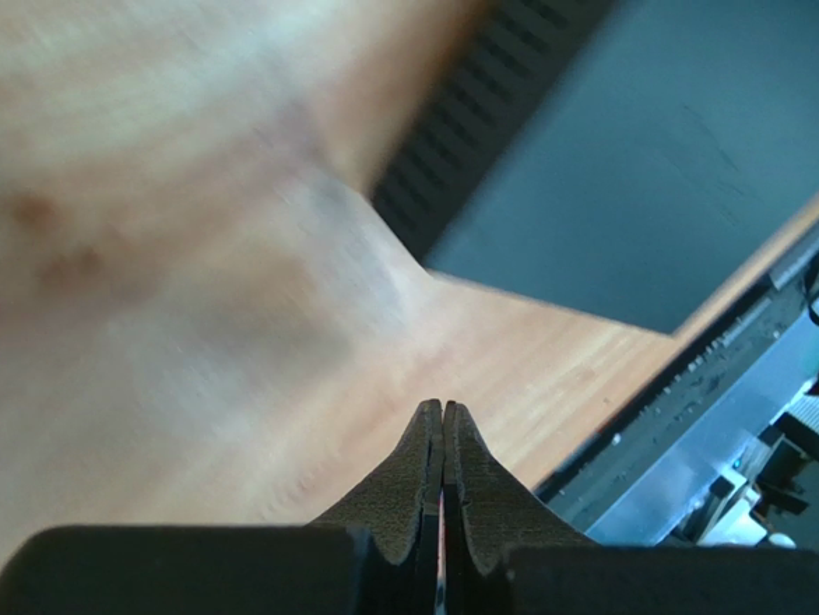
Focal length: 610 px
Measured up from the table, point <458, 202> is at 0.9 inches.
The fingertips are 1.2 inches off the table.
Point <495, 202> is 1.1 inches above the table.
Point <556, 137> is 1.1 inches above the table.
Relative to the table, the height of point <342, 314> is 0.0 inches.
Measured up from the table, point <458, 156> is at 0.6 inches.
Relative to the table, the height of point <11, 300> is 0.0 inches.
